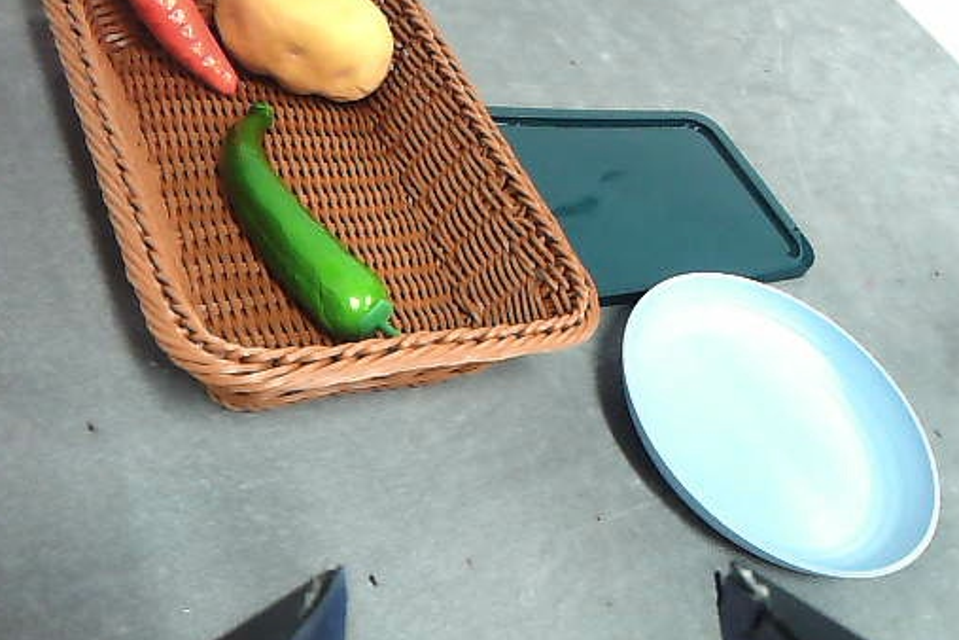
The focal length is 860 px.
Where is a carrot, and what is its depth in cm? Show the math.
Position in the image: (173, 21)
Endpoints: (156, 37), (197, 7)
Apparent span = sqrt((197 - 156)**2 + (37 - 7)**2) = 51 px
Real span ~ 2.5 cm
Distance = focal length * real span / apparent span = 860 * 2.5 / 51 = 42.2 cm
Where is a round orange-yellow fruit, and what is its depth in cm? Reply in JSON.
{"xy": [305, 27], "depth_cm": 43.7}
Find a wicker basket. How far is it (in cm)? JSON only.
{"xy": [324, 163], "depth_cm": 45.5}
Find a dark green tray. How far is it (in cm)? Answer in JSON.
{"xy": [655, 195], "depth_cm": 58.5}
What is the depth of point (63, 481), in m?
0.317
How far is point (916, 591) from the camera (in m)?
0.465
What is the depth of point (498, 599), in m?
0.361
